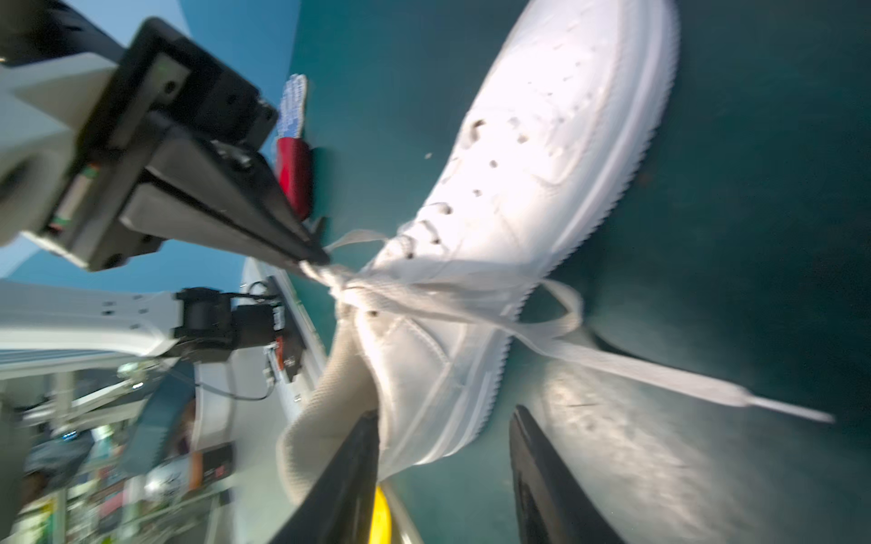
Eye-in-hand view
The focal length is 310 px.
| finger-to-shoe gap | 11.1 centimeters |
